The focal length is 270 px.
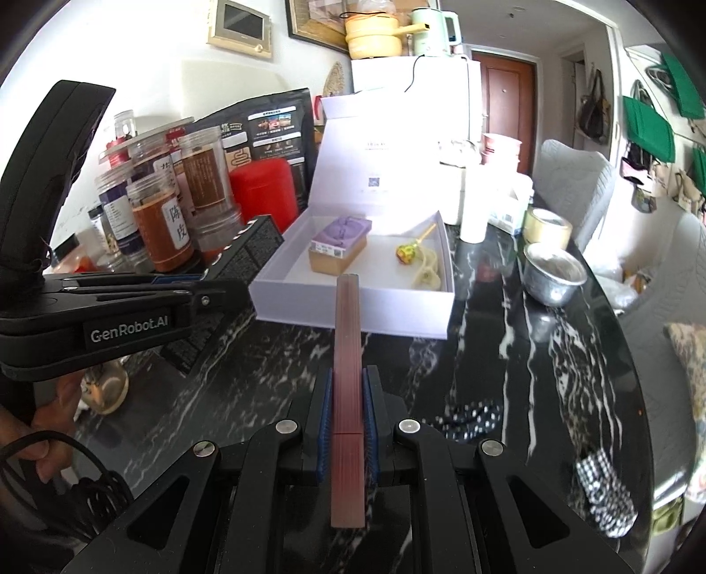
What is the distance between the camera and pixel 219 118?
1.197 ft

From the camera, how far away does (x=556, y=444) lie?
0.160 m

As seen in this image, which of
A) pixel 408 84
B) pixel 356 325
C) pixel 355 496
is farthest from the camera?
pixel 408 84

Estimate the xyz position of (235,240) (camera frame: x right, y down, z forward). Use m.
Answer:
(-0.076, -0.042, 0.171)

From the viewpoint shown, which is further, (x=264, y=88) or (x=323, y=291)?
(x=264, y=88)

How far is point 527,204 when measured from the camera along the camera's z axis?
41.6cm

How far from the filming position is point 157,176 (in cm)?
22.2

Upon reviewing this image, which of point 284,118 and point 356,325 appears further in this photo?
point 284,118

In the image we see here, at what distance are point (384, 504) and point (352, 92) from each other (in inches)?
50.01

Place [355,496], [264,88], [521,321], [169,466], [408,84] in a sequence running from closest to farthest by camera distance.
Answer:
[355,496], [169,466], [521,321], [264,88], [408,84]

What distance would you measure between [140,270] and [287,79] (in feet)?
2.304

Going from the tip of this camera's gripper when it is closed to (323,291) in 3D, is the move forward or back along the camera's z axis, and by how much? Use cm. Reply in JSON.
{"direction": "forward", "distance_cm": 14.1}

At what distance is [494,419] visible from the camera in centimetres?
17.6

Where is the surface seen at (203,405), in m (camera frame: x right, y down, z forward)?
(-0.142, 0.102, 0.228)

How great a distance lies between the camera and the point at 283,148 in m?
0.419

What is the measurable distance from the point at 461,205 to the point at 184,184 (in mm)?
455

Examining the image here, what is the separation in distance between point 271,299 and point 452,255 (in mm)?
278

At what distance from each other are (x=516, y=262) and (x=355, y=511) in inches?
16.63

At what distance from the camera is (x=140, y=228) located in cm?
24.2

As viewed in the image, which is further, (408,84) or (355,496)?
(408,84)

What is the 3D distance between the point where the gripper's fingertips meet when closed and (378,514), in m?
0.119

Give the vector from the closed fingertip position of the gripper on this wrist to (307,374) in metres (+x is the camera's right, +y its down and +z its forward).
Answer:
(-0.039, 0.034, 0.125)

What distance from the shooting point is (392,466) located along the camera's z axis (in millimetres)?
63

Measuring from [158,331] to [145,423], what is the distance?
0.226 metres

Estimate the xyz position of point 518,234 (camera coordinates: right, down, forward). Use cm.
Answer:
(33.9, -13.3, 44.8)

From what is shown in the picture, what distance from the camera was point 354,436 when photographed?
98 millimetres

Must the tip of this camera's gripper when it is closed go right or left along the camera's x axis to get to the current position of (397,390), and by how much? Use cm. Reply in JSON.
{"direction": "right", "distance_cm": 4.4}
